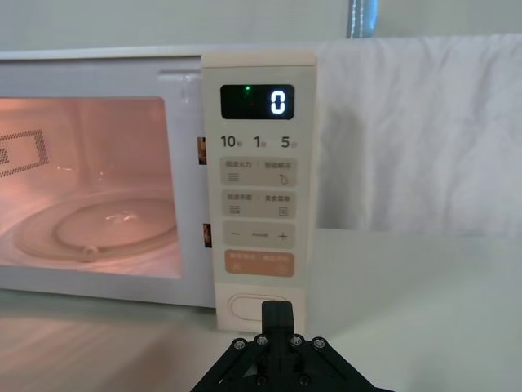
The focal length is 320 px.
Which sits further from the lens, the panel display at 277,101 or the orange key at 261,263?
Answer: The orange key.
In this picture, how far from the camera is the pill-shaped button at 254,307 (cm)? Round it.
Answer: 29 cm.
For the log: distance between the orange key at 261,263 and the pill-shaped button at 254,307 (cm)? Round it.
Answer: 5 cm.
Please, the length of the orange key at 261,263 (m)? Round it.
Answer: 0.06 m.
